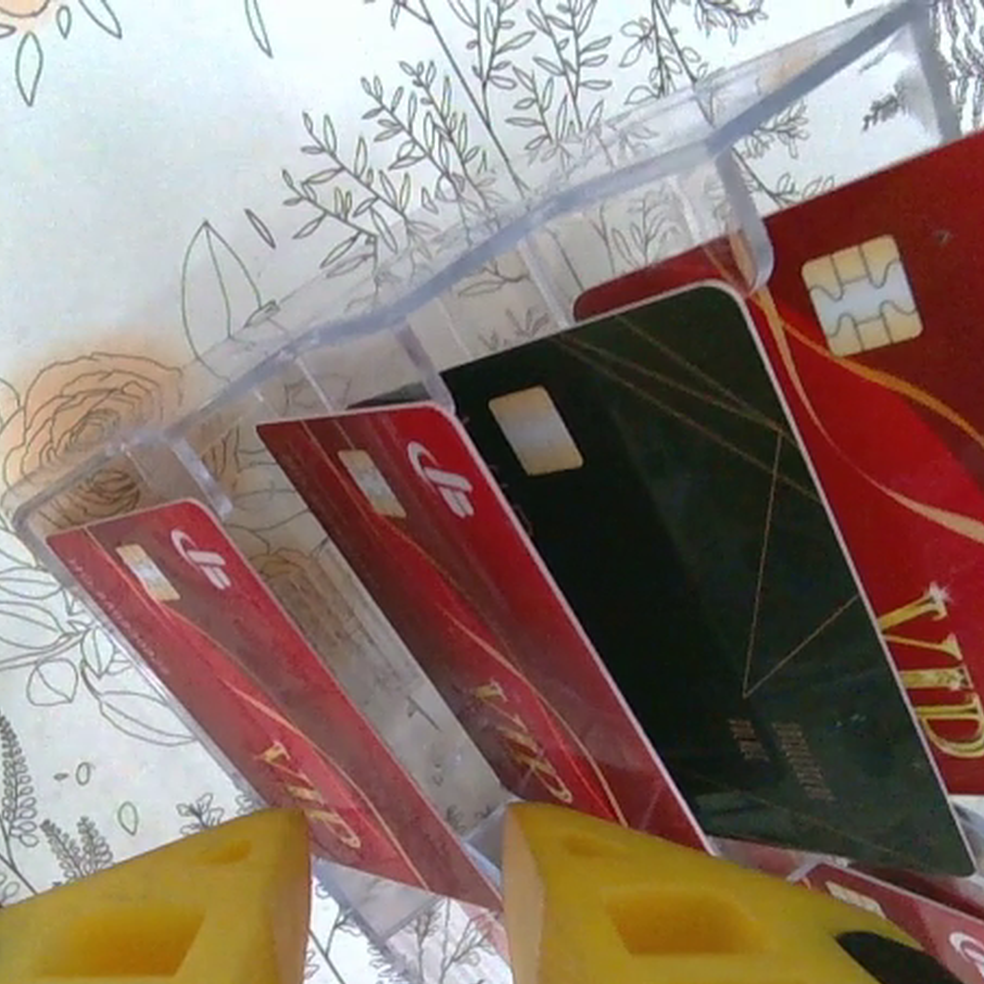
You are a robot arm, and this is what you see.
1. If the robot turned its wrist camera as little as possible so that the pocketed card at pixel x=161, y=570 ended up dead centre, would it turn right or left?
Left.
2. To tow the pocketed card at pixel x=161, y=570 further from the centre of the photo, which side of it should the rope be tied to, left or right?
Left.
